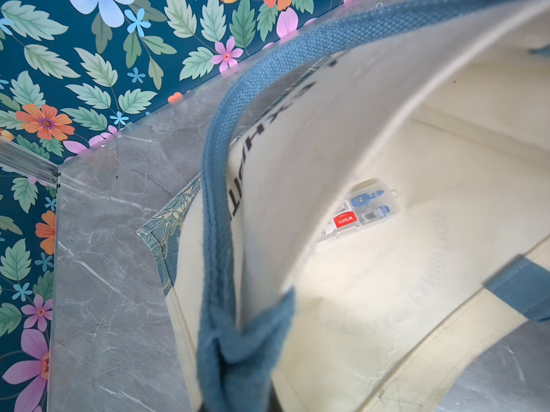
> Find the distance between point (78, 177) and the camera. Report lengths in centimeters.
44.1 centimeters
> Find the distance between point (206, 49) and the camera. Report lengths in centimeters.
41.4 centimeters
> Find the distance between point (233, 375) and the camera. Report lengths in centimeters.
6.9 centimeters
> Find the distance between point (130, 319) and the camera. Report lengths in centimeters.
32.3 centimeters
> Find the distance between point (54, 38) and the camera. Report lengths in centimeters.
31.1 centimeters
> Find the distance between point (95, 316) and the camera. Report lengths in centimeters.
33.6 centimeters
